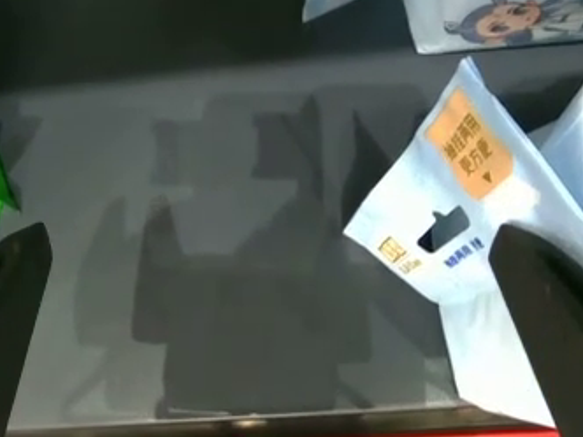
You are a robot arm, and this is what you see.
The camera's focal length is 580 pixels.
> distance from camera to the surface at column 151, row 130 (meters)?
0.223 m
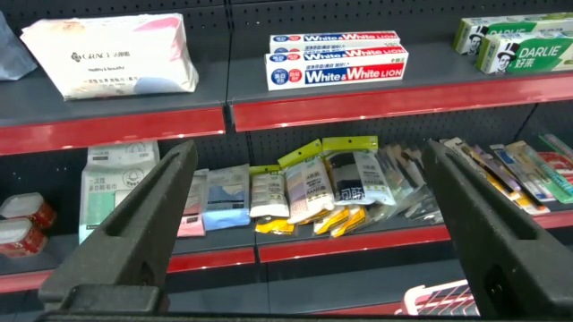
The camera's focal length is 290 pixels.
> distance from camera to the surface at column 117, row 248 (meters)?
0.076 m
